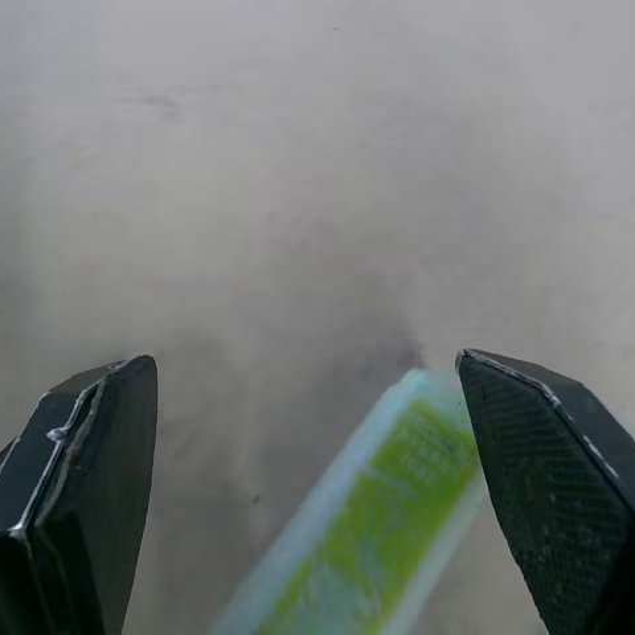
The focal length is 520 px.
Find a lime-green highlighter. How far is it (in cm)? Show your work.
Pixel: (381, 528)
Endpoints: (312, 491), (435, 582)
Span in pixels = √((435 - 312)² + (582 - 491)²) = 153 px
True span ≈ 2.6 cm
Distance = focal length × true span / span in pixels = 520 × 2.6 / 153 = 8.8 cm
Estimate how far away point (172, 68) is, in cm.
12.4
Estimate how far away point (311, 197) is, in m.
0.120
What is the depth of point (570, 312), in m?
0.115
